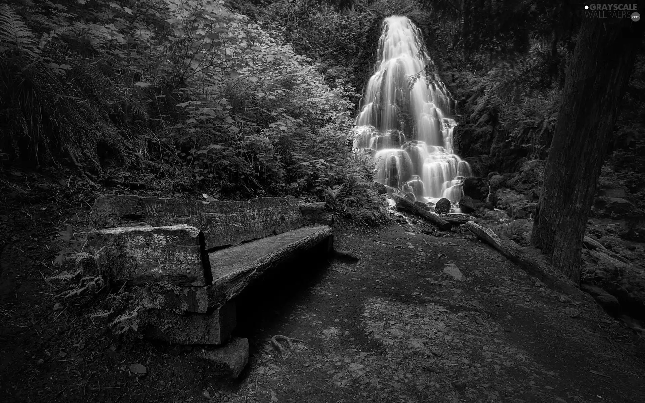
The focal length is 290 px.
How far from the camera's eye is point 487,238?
20.3 feet

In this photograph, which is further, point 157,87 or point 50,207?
point 157,87

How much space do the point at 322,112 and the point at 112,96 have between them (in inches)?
230

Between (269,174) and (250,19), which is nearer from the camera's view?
(269,174)

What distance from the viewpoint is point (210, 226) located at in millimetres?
3096

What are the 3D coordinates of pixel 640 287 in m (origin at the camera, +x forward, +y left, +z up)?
(4.41, -4.84, -1.32)

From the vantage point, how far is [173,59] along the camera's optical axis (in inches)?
164

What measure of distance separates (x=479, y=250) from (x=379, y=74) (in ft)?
49.1

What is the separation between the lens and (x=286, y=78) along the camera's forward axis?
6930mm

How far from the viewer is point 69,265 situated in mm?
2016

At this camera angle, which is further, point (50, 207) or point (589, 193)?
point (589, 193)

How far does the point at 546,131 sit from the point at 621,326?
9499 millimetres

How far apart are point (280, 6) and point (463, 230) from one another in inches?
575

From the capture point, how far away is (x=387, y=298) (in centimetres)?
370

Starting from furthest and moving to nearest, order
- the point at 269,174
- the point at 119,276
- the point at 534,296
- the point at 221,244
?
1. the point at 269,174
2. the point at 534,296
3. the point at 221,244
4. the point at 119,276

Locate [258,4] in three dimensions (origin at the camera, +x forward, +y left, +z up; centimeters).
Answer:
(1447, 321, 986)

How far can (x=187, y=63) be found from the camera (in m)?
4.34

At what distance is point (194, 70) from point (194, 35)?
52 cm

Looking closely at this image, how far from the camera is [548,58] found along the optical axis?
5.34 metres

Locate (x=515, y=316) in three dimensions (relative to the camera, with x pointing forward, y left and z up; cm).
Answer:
(345, -230, -137)

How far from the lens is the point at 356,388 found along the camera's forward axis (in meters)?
2.11

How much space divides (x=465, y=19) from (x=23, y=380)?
6.40 metres

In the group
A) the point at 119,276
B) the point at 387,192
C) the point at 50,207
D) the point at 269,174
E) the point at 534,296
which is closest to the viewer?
the point at 119,276
